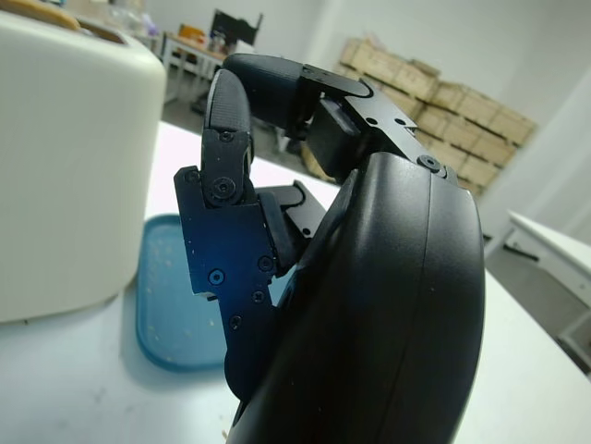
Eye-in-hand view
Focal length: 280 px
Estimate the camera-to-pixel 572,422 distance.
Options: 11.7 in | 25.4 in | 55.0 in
11.7 in
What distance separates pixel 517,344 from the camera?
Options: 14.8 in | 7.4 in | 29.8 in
14.8 in
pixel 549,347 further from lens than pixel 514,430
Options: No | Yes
Yes
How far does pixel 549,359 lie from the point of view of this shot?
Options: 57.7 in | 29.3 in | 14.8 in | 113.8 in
14.8 in
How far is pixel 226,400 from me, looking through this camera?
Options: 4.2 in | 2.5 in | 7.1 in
7.1 in
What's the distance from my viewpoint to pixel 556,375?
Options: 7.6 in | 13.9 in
13.9 in
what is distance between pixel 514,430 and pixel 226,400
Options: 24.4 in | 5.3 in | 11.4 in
11.4 in
